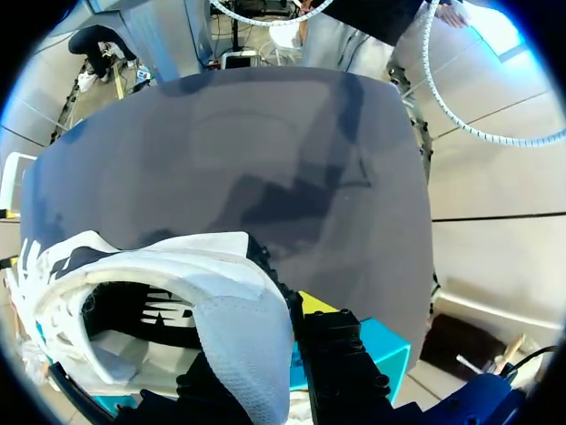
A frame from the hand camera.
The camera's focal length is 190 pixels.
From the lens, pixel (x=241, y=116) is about 36 centimeters away.
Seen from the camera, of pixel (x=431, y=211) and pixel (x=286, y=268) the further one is pixel (x=431, y=211).
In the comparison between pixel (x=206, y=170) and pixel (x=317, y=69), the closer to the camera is pixel (x=206, y=170).
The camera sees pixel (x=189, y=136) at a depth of 34 centimeters.
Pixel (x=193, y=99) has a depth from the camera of 35 centimeters.
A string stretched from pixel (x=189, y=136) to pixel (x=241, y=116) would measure 12 centimeters.
